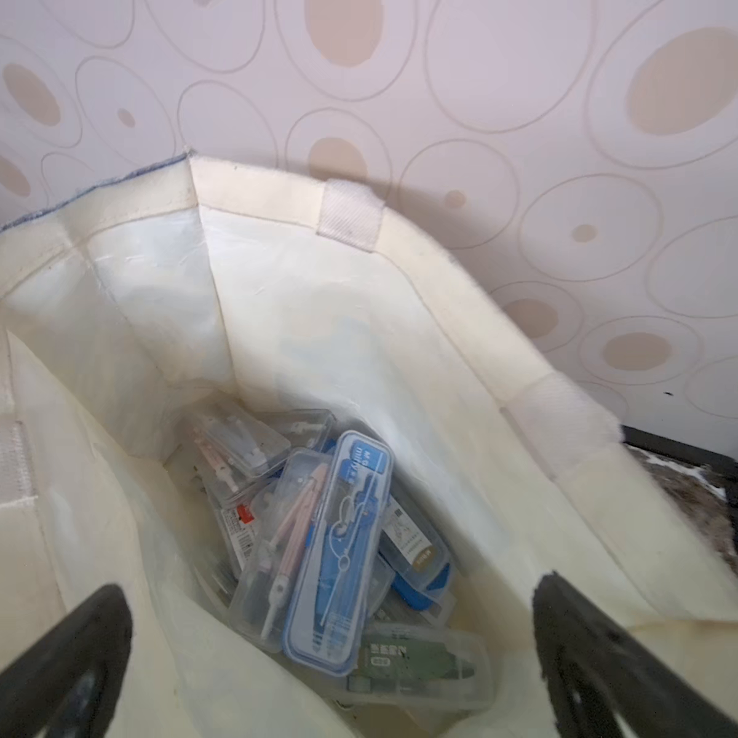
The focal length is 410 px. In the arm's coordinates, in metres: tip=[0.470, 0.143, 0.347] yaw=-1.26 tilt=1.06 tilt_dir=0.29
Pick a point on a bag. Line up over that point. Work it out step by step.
Bag: at (98, 269)
Spot straight below the gripper: (319, 644)
Gap right in the image ≈ -0.146 m
Gap up in the image ≈ 0.181 m
Image right, in the arm's axes = (cos(yaw), sin(yaw)) = (cos(-1.26), sin(-1.26)) = (0.306, -0.952)
Image up, in the arm's axes = (-sin(yaw), cos(yaw)) = (0.952, 0.306)
Move = gap right · image right + gap up · image up = -0.146 · (0.306, -0.952) + 0.181 · (0.952, 0.306) = (0.128, 0.194) m
New position = tip + move = (0.470, 0.143) + (0.128, 0.194) = (0.598, 0.337) m
Length of the move = √(0.128² + 0.194²) = 0.232 m
Lined up before moving (within 0.02 m)? 0.232 ≥ 0.02, so no
